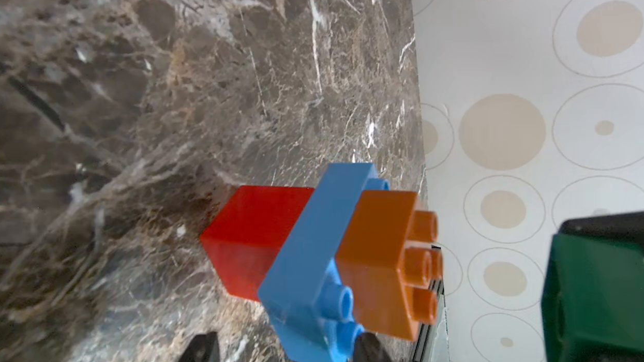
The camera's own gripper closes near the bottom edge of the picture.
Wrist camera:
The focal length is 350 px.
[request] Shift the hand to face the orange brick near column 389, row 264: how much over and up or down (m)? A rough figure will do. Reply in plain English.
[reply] 0.03 m right and 0.02 m up should do it.
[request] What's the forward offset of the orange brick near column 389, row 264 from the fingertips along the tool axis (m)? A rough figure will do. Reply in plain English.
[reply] The orange brick near column 389, row 264 is 0.01 m ahead.
